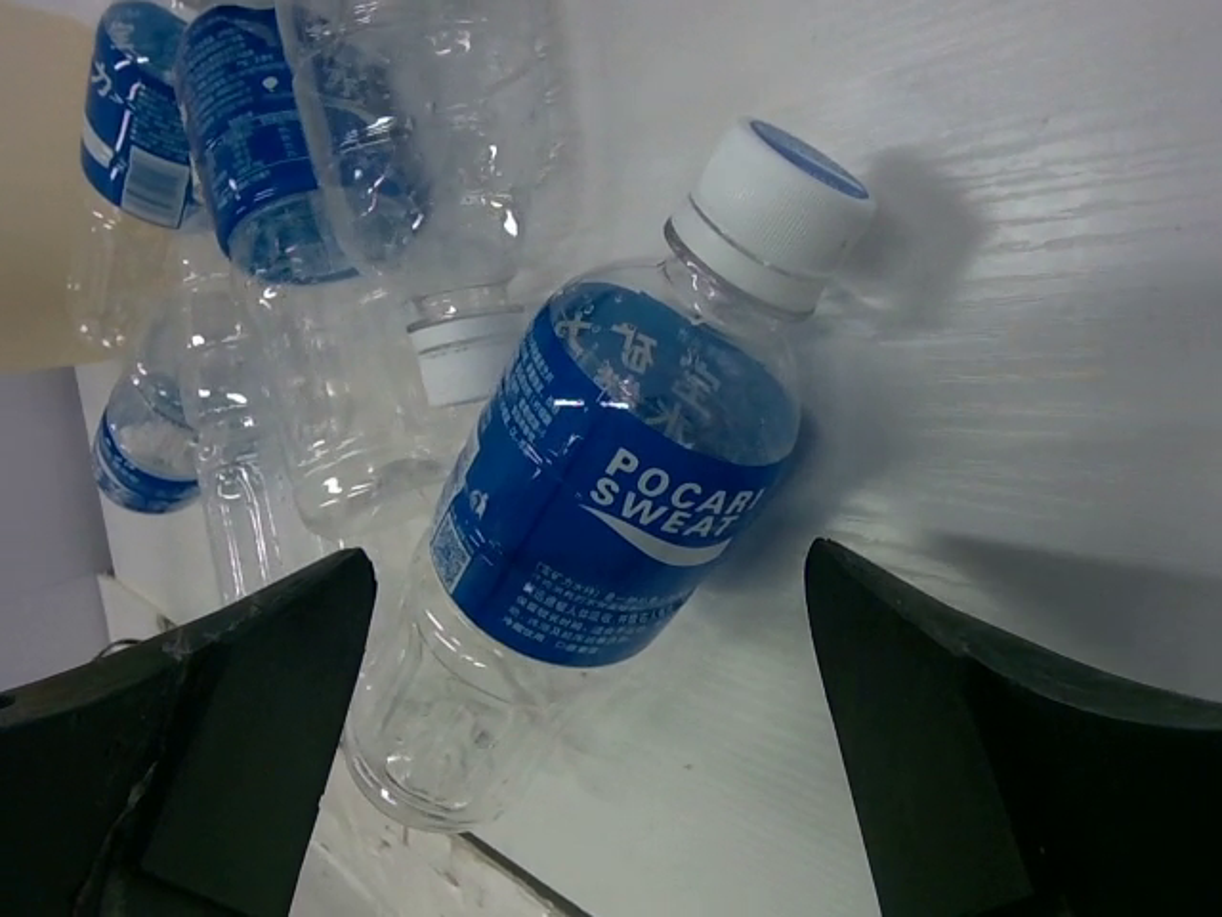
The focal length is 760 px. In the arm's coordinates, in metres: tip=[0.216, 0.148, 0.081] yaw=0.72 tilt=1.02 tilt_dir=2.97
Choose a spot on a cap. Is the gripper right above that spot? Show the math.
Cap: pixel (774, 214)
Where the gripper would land: (588, 561)
Offset right in the picture ≈ 0.029 m
Offset up in the picture ≈ 0.065 m
Picture right, in the arm's axes = (cos(yaw), sin(yaw)) = (cos(0.72), sin(0.72)) = (0.752, 0.659)
Picture up, in the arm's axes = (-sin(yaw), cos(yaw)) = (-0.659, 0.752)
Move = offset right · picture right + offset up · picture up = 0.029 · (0.752, 0.659) + 0.065 · (-0.659, 0.752) = (-0.021, 0.068) m
Target = tip + move = (0.216, 0.148) + (-0.021, 0.068) = (0.195, 0.216) m
Length of the move = √((-0.021)² + 0.068²) = 0.071 m
Lined up (within 0.02 m)? 0.071 ≥ 0.02, so no
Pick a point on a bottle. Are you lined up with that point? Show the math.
Bottle: pixel (634, 438)
Where the gripper would land: (588, 561)
Offset right in the picture ≈ 0.013 m
Offset up in the picture ≈ 0.026 m
Picture right, in the arm's axes = (cos(yaw), sin(yaw)) = (cos(0.72), sin(0.72)) = (0.752, 0.659)
Picture up, in the arm's axes = (-sin(yaw), cos(yaw)) = (-0.659, 0.752)
Move = offset right · picture right + offset up · picture up = 0.013 · (0.752, 0.659) + 0.026 · (-0.659, 0.752) = (-0.007, 0.028) m
Target = tip + move = (0.216, 0.148) + (-0.007, 0.028) = (0.209, 0.176) m
Length of the move = √((-0.007)² + 0.028²) = 0.029 m
Lined up (within 0.02 m)? 0.029 ≥ 0.02, so no
